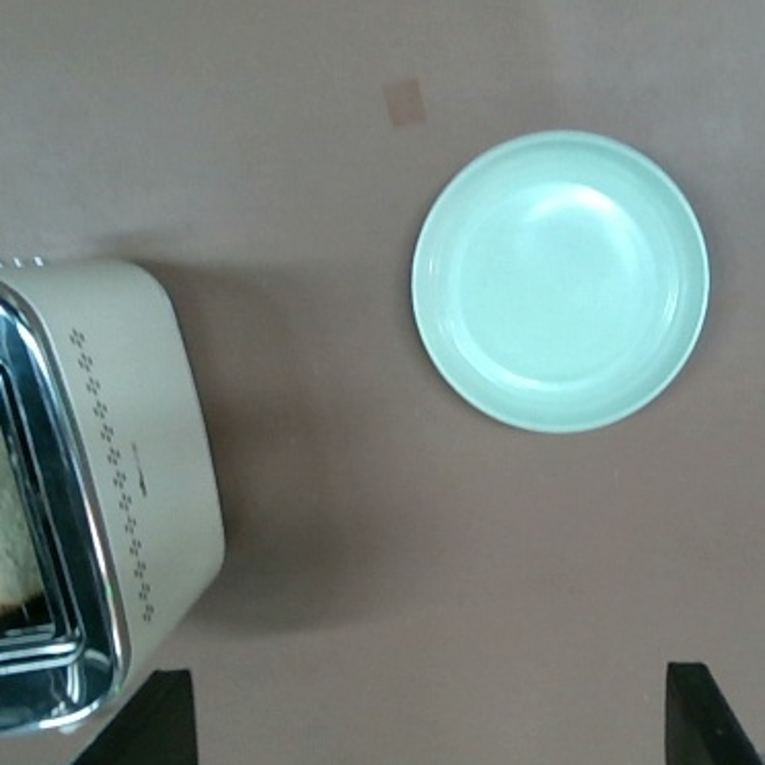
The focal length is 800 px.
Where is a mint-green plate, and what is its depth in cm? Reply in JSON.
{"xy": [562, 282], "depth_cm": 55.0}
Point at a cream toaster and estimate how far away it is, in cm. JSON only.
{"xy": [130, 439], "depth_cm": 45.2}
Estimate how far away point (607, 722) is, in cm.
62.0
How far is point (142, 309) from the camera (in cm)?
50.4
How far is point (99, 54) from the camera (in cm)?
53.2
